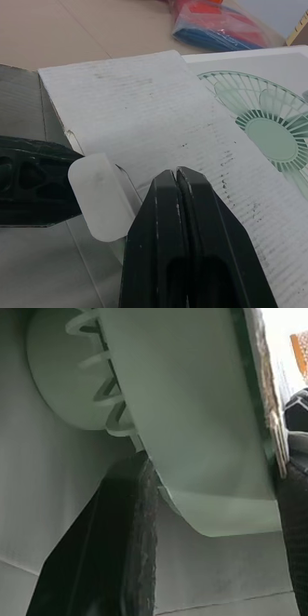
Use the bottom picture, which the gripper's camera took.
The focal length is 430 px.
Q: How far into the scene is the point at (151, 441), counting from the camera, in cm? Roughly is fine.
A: 9 cm.
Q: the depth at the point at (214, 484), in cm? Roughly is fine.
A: 9 cm.
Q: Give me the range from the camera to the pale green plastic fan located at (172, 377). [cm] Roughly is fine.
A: 8 cm.
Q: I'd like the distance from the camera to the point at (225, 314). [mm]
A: 67 mm.
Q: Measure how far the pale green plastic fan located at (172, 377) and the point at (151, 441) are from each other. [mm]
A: 16 mm.
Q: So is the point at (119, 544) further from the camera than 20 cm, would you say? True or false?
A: False.
